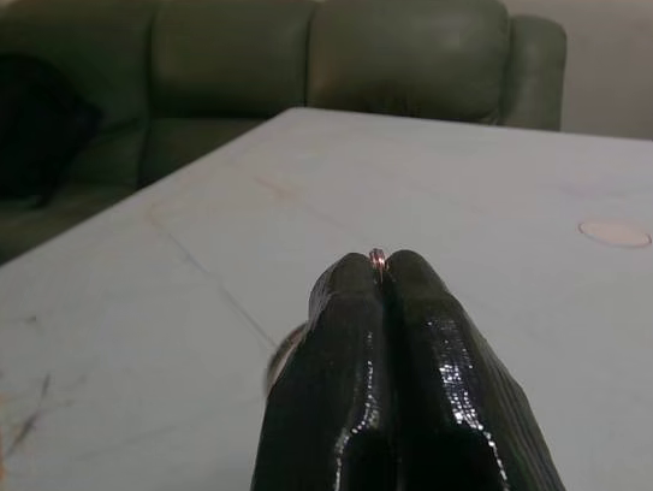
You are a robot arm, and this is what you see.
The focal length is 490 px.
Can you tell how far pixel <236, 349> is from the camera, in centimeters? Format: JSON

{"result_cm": 22.7}

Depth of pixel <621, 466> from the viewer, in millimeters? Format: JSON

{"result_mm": 167}

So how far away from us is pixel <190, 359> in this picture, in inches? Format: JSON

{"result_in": 8.7}

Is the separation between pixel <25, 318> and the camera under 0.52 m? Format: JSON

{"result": true}

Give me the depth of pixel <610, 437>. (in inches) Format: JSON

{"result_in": 7.0}

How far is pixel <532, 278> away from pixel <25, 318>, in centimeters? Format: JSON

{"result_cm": 27.8}

